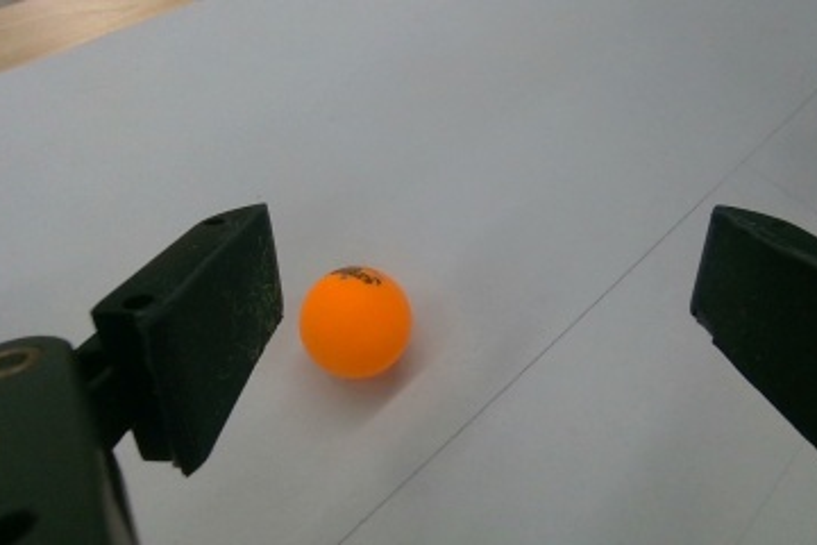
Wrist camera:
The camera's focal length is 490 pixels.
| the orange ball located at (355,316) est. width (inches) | 1.5 |
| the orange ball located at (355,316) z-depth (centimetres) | 16.1 |
